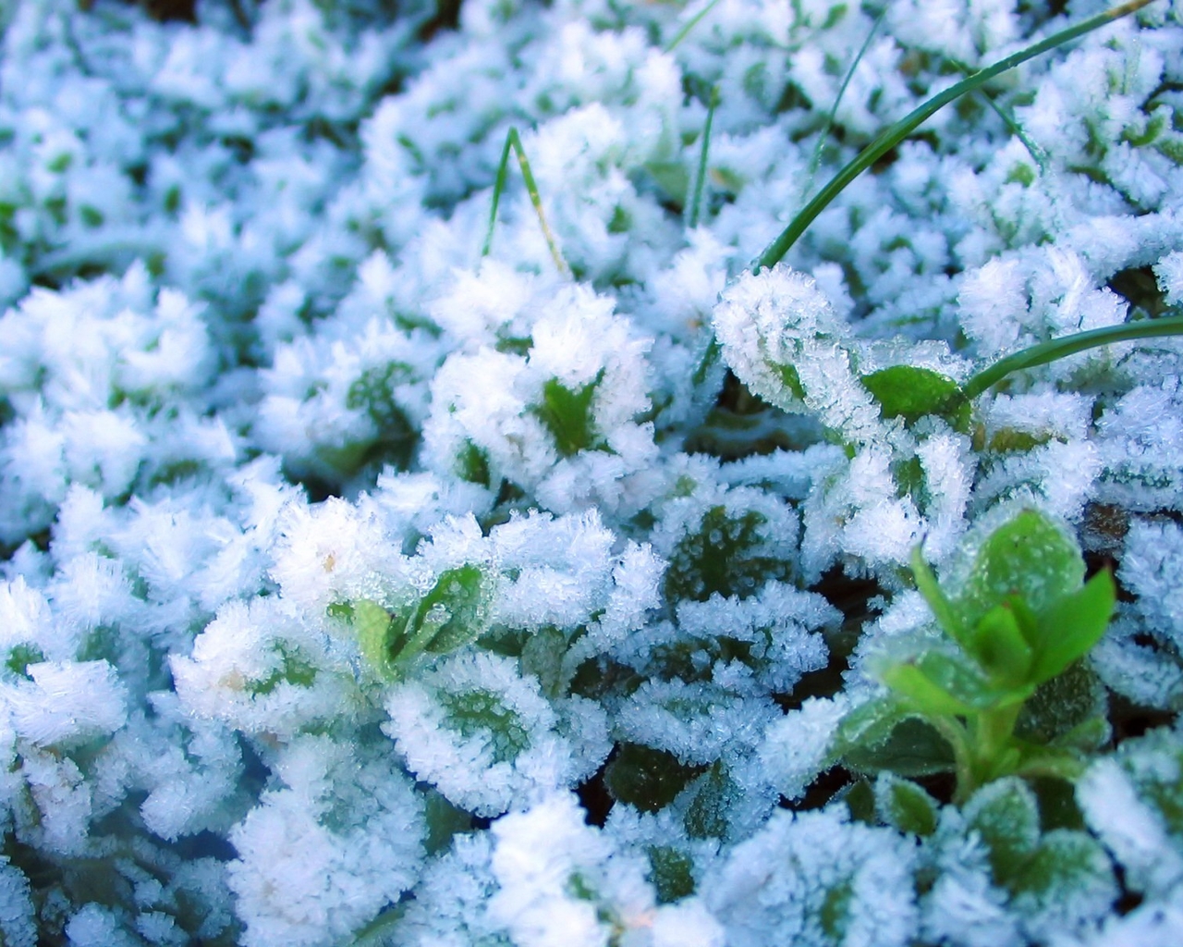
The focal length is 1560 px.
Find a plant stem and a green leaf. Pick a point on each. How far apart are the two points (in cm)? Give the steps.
Plant stem: at (529, 190), depth ≈ 17.0 cm
Green leaf: at (425, 621), depth ≈ 13.1 cm
Offset in the image plane ≈ 4.4 cm
Depth offset = 17.0 - 13.1 = 3.9 cm
Distance = sqrt(offset in the image plane^2 + depth offset^2) = sqrt(4.4^2 + 3.9^2) = 5.9 cm
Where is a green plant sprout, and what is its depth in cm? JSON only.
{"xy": [991, 668], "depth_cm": 11.6}
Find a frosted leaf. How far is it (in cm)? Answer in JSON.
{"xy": [480, 732], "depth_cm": 13.2}
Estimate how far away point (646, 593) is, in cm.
13.8
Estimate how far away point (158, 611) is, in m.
0.150
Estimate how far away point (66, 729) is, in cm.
13.8
